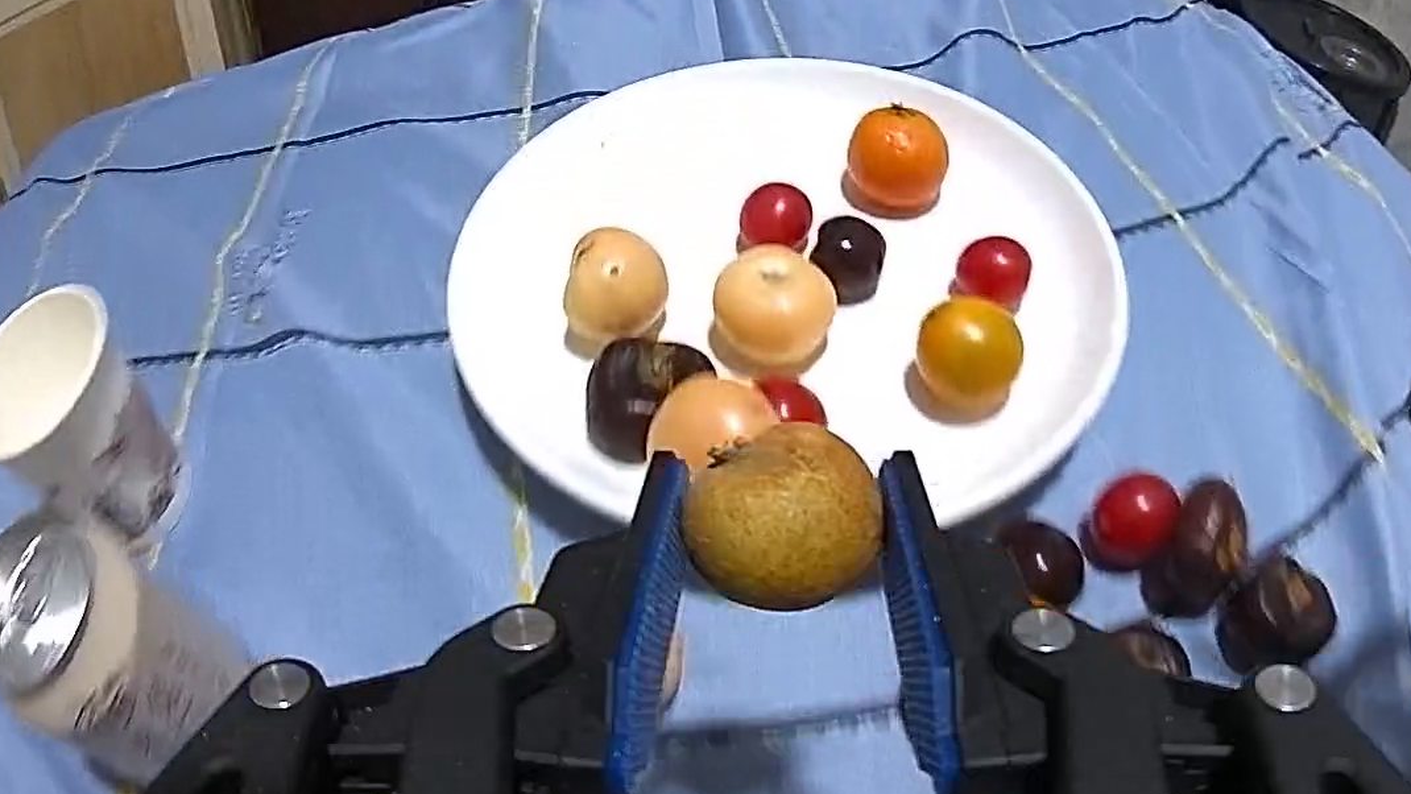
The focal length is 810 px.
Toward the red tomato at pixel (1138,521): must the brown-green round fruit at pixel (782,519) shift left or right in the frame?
right
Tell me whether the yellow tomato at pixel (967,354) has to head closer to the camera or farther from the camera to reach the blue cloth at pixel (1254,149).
farther
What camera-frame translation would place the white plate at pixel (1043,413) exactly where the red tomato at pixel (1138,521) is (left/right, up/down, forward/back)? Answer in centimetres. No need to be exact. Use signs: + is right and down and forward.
(2, 3, -4)
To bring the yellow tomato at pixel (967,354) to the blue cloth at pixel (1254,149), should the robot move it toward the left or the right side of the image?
right
